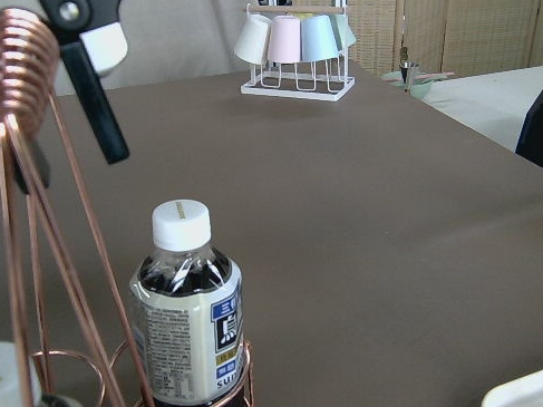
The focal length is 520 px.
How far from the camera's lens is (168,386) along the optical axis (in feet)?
0.97

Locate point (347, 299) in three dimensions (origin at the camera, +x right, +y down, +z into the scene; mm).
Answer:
(78, 98, 528)

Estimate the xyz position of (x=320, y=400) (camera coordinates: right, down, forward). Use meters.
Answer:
(0.040, 0.162, 0.423)

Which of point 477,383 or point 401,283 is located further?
point 401,283

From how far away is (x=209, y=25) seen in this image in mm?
1788

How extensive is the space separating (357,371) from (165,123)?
70.6cm

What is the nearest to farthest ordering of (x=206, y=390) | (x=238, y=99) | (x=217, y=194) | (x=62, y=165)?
(x=206, y=390), (x=217, y=194), (x=62, y=165), (x=238, y=99)

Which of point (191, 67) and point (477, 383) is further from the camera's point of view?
point (191, 67)

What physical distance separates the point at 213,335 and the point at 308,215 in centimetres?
40.5

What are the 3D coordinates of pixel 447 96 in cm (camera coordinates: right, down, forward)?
(46.2, -28.1, 134.8)

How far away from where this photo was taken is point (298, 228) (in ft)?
2.14

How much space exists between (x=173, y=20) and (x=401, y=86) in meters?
0.88

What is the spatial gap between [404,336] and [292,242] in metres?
0.19

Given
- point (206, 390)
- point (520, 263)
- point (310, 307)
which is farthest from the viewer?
point (520, 263)

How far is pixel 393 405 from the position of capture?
1.358 feet

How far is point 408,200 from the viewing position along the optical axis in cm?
69.5

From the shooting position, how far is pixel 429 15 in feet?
6.31

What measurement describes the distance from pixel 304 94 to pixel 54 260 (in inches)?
25.86

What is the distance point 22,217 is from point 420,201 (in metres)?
0.54

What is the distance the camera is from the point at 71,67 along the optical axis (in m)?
0.14

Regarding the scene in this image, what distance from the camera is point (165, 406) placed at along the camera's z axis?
30.5cm

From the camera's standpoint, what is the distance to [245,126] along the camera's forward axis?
0.97 metres
